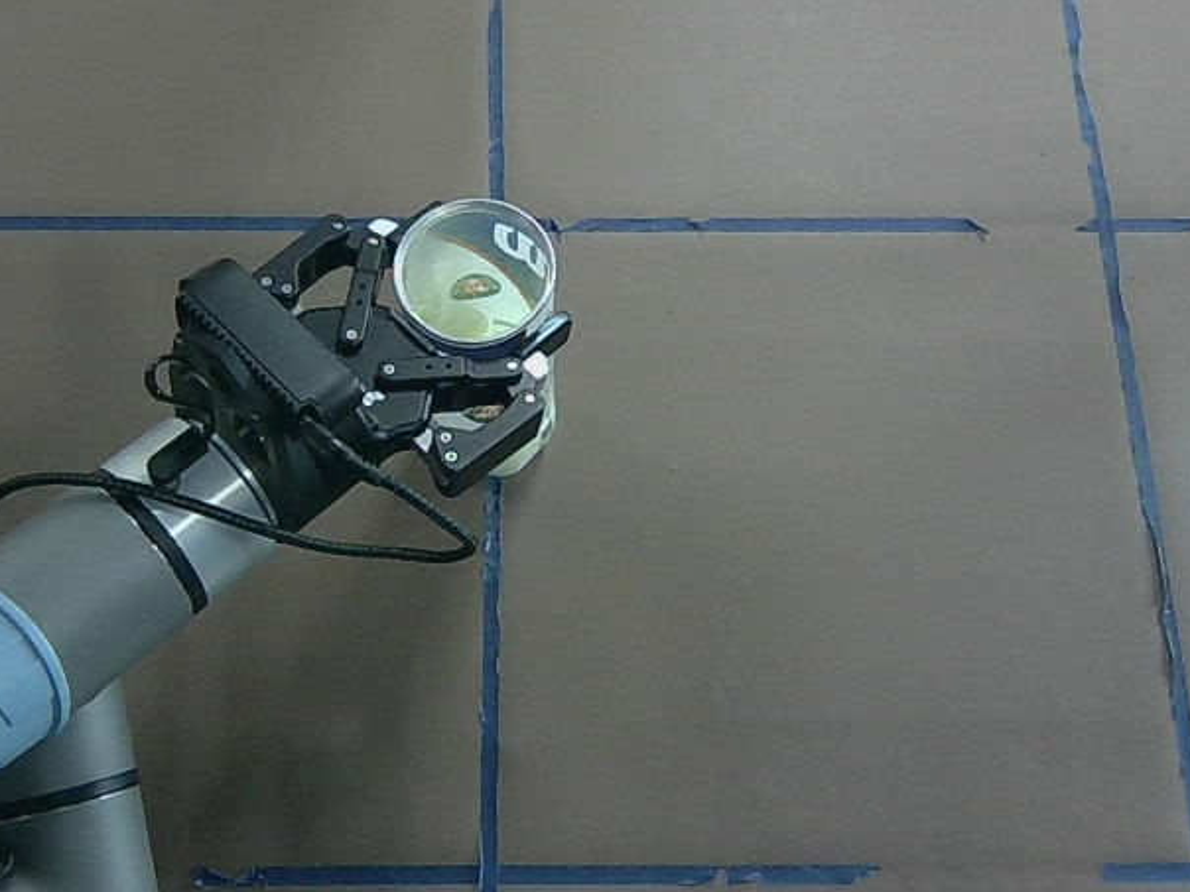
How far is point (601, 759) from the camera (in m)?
0.780
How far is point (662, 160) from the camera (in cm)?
91.7
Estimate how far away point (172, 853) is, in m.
0.756
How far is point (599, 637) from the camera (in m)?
0.801
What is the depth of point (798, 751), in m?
0.785
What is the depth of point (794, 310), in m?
0.883
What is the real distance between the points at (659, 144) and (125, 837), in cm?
54.4
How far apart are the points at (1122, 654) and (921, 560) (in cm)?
12.4
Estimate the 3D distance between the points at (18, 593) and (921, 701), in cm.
50.7
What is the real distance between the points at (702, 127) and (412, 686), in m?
0.416
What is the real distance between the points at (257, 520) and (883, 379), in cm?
44.2
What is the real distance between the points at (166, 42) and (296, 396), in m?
0.504
